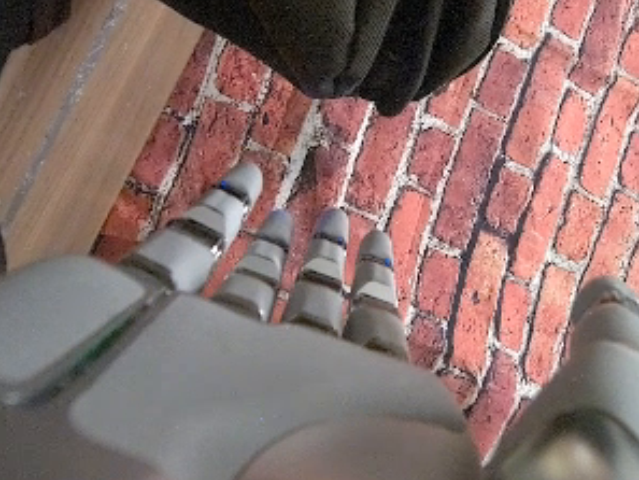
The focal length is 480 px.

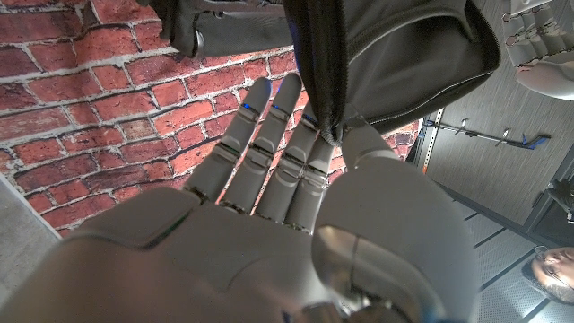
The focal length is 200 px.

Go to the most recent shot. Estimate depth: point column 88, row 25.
50.2 cm

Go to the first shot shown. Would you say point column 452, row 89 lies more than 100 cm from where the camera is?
no

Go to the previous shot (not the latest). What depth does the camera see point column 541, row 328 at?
69.9 cm

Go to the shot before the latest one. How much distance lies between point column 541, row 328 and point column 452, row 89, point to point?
35.8 cm

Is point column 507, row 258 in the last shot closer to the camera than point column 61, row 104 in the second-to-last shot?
no

